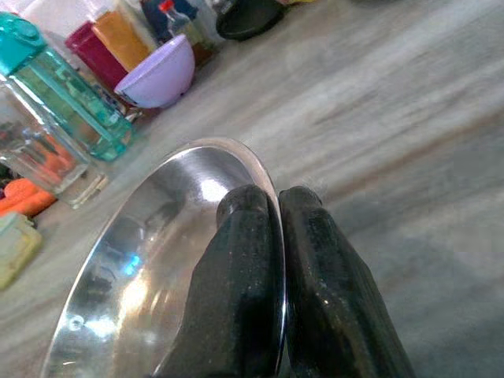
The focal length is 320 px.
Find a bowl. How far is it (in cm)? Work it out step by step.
Pixel: (158, 82)
Opposite edges: (132, 103), (192, 53)
Apparent size = sqrt((192 - 132)^2 + (103 - 53)^2) = 78 px
Actual size ≈ 10.8 cm
Depth = focal length * actual size / apparent size = 320 * 10.8 / 78 = 44.3 cm
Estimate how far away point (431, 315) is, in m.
0.087
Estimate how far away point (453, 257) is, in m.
0.095
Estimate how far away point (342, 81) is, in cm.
20.7
